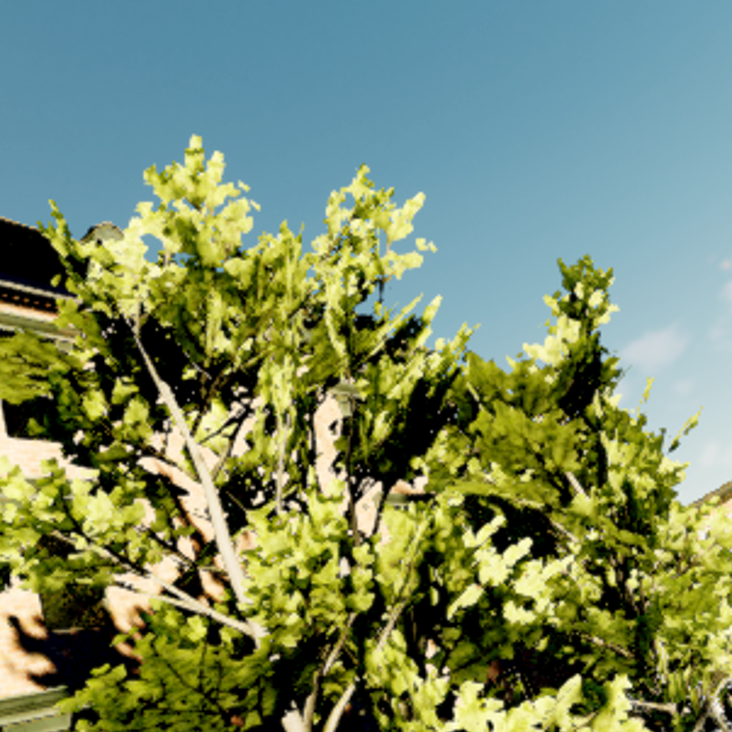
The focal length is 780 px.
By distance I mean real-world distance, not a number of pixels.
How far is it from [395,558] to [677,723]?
25.0ft

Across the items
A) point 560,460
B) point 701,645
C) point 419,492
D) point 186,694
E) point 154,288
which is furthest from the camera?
point 419,492

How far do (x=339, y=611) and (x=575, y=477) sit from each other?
940 cm

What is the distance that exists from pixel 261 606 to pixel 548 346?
1028 centimetres

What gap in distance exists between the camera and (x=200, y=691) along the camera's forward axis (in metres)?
5.97

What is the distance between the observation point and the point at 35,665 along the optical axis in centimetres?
1008

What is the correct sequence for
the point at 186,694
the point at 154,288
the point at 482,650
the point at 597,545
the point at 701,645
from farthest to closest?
1. the point at 597,545
2. the point at 701,645
3. the point at 154,288
4. the point at 482,650
5. the point at 186,694

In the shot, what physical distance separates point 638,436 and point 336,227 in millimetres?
7463

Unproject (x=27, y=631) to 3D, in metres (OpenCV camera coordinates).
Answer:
(-4.29, 3.46, 10.29)

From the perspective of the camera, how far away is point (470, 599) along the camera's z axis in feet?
25.2

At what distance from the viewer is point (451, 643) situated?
781cm

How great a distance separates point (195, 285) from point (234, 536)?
2963 mm

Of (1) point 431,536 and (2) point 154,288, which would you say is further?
(2) point 154,288

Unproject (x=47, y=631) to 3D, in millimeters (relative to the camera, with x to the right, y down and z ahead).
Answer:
(-4167, 3563, 10589)

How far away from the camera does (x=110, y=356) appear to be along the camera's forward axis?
10195 millimetres

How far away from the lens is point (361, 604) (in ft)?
20.6

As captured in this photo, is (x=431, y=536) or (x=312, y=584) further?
(x=431, y=536)

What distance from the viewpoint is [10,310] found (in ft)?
43.9

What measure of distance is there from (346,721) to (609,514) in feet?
18.7

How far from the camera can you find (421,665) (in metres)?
7.83

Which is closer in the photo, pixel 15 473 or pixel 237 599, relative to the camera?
pixel 15 473

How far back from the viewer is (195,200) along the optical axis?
9.59 m

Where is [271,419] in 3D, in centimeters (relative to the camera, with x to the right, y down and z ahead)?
(-113, 71, 984)
